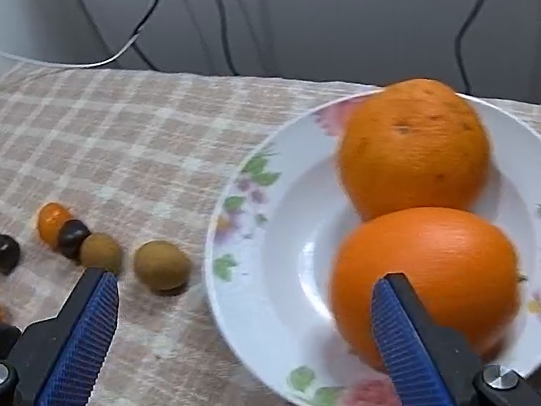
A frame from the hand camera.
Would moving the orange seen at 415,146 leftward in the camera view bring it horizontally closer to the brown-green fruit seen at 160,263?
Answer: yes
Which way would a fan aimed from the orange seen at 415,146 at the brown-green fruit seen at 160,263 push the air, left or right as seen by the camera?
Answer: left
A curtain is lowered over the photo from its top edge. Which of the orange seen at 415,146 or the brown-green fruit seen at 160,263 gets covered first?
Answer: the orange
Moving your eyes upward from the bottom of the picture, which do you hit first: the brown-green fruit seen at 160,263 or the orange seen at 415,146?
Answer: the brown-green fruit
